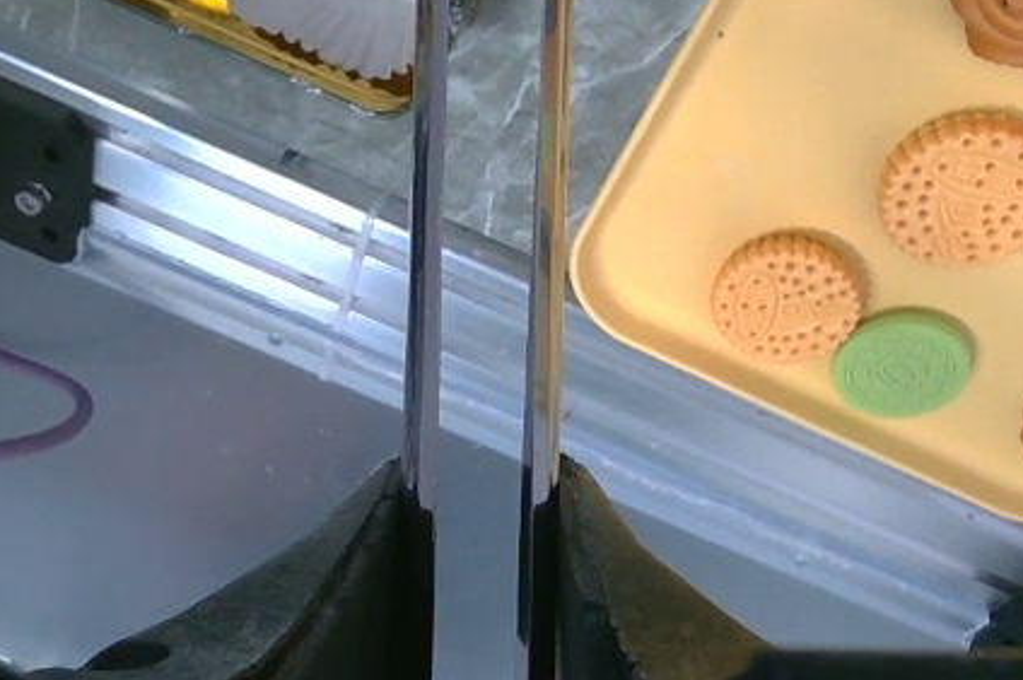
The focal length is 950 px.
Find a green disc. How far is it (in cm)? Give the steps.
Location: (908, 360)
Endpoints: (833, 365), (971, 365)
Size in the image = 971 - 833 = 138 px
Actual size ≈ 4.4 cm
Depth = focal length * actual size / size in the image = 950 * 4.4 / 138 = 30.3 cm
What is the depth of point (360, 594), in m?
0.10
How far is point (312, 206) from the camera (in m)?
0.34
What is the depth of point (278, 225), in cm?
35.1
